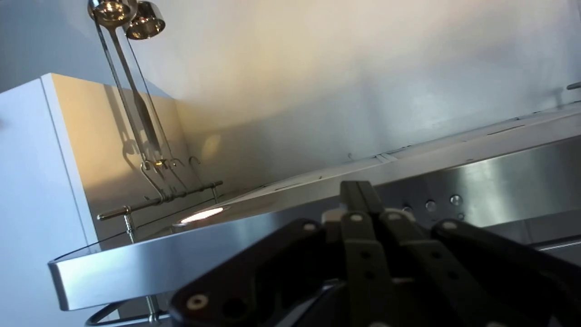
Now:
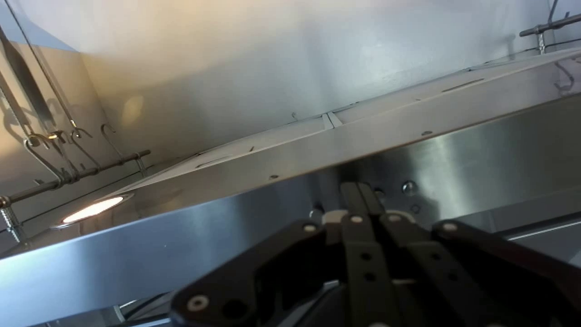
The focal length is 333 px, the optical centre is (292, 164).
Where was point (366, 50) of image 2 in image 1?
[418, 100]
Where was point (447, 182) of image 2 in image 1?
[487, 197]
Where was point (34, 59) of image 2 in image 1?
[151, 103]
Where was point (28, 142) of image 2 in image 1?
[143, 166]
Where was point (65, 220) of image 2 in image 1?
[182, 221]
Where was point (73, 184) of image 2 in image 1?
[169, 203]
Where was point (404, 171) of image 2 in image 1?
[449, 188]
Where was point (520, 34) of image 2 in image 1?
[567, 88]
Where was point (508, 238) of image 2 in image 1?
[542, 248]
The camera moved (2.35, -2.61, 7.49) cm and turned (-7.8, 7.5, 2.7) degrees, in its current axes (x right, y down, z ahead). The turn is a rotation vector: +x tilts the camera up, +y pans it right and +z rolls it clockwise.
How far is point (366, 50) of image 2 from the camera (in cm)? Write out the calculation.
Match in image 1: (418, 100)
Lens distortion: small
Without the rotation = (418, 100) rotated by (7.8, -7.5, -2.7) degrees = (370, 50)
Parallax in x = 370 - 366 = 4 px, too small to triangulate
Estimated depth ≈ 63.5 cm
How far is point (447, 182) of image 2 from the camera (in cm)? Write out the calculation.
Match in image 1: (487, 197)
Lens distortion: small
Without the rotation = (487, 197) rotated by (7.8, -7.5, -2.7) degrees = (432, 143)
Parallax in y = 143 - 182 = -39 px
Pixels from centre = 143 - 164 = -21 px
Depth = (focal length · move down - pixels from centre · move ahead) / parallax = (333 · (-2.61) - (-21) · 7.49) / (-39) = (-869.13 - (-157.29)) / (-39) = -711.84 / (-39) = 18.3 cm
